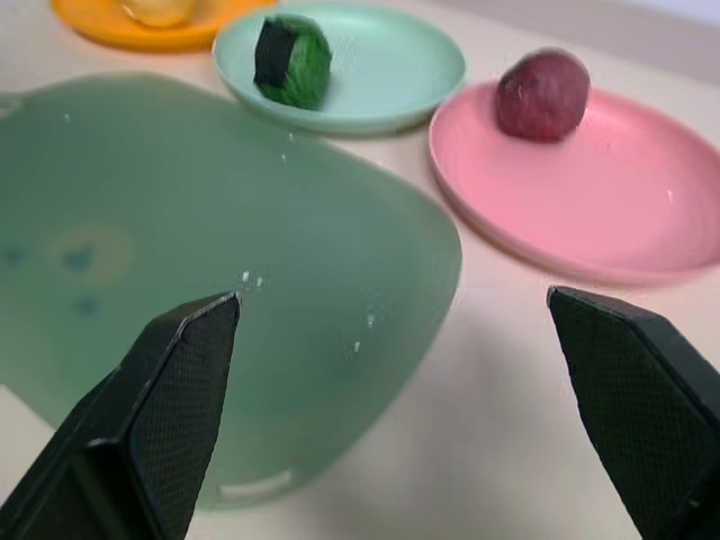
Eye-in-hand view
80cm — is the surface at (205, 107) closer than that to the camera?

yep

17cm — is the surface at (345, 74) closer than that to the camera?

nope

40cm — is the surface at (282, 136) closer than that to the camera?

yep

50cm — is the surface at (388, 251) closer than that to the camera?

yep

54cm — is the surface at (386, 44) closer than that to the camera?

yep

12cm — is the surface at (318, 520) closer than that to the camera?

nope

